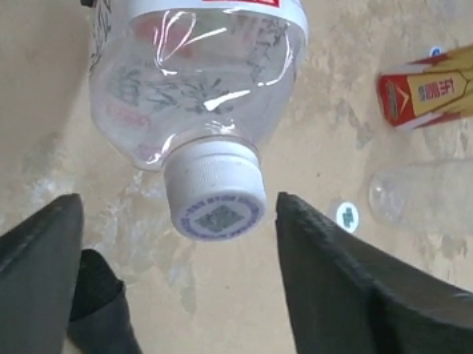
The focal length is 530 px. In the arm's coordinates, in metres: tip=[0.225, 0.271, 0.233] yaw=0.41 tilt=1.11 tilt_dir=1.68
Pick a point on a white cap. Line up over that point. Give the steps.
White cap: pixel (213, 176)
Spot straight below the gripper: (171, 207)
Offset right in the picture ≈ 0.010 m
Offset up in the picture ≈ 0.009 m
Picture right, in the arm's axes = (cos(yaw), sin(yaw)) = (cos(0.41), sin(0.41)) = (0.917, 0.399)
Picture up, in the arm's axes = (-sin(yaw), cos(yaw)) = (-0.399, 0.917)
Move = offset right * picture right + offset up * picture up = 0.010 * (0.917, 0.399) + 0.009 * (-0.399, 0.917) = (0.006, 0.012) m
Goal = tip + move = (0.225, 0.271) + (0.006, 0.012) = (0.231, 0.283) m
Distance to move = sqrt(0.006^2 + 0.012^2) = 0.013 m
Lined up before the move (within 0.02 m)? 0.013 < 0.02, so yes
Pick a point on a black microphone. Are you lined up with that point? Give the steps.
Black microphone: pixel (100, 332)
Spot straight below the gripper: (171, 207)
Offset right in the picture ≈ 0.049 m, ignoring height (the point only appears left of the landing spot because of the viewpoint)
Offset up in the picture ≈ -0.070 m
Picture right, in the arm's axes = (cos(yaw), sin(yaw)) = (cos(0.41), sin(0.41)) = (0.917, 0.399)
Picture up, in the arm's axes = (-sin(yaw), cos(yaw)) = (-0.399, 0.917)
Move = offset right * picture right + offset up * picture up = 0.049 * (0.917, 0.399) + (-0.070) * (-0.399, 0.917) = (0.073, -0.045) m
Goal = tip + move = (0.225, 0.271) + (0.073, -0.045) = (0.298, 0.226) m
Distance to move = sqrt(0.073^2 + (-0.045)^2) = 0.086 m
Lined up (within 0.02 m)? 0.086 >= 0.02, so no
